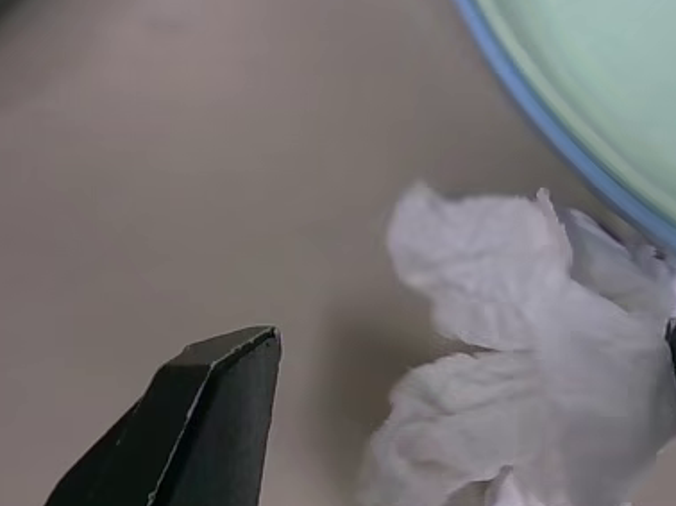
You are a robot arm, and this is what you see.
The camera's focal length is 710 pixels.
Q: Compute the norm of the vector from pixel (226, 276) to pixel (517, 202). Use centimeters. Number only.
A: 5.6
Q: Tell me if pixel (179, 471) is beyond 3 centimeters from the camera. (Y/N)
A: Y
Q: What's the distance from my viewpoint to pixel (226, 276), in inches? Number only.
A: 5.2
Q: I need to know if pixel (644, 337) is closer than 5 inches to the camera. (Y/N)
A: Y
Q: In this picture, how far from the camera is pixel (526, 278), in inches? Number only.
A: 4.0
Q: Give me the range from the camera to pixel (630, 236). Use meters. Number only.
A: 0.120
